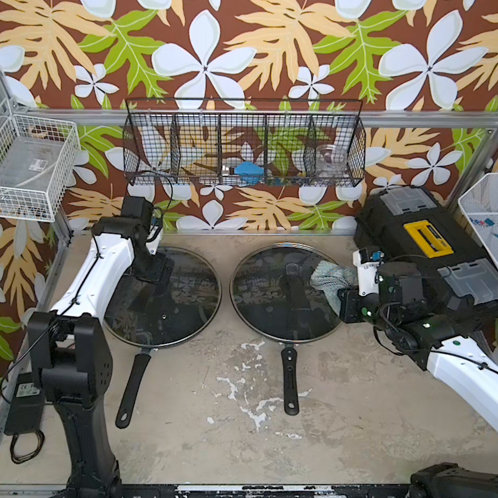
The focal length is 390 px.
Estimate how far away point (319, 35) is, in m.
0.82
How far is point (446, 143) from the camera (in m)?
1.03
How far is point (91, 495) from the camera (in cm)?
64.4
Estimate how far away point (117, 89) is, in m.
0.91
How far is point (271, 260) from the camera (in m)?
1.20
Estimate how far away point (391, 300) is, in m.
0.64
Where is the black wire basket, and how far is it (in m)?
(220, 141), 0.997 m
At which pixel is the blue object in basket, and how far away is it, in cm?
(250, 172), 96.2 cm
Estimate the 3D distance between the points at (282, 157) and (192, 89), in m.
0.28
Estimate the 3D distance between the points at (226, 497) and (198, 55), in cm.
92.8
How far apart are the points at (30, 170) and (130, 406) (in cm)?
55.8
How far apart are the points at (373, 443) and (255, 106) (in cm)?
81.7
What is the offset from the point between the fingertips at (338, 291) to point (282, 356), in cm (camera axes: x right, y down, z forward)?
-11.6, 15.1, 4.0
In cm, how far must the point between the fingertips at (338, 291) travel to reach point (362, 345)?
22.5
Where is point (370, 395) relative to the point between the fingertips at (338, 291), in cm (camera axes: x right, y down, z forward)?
9.5, 24.8, 6.8
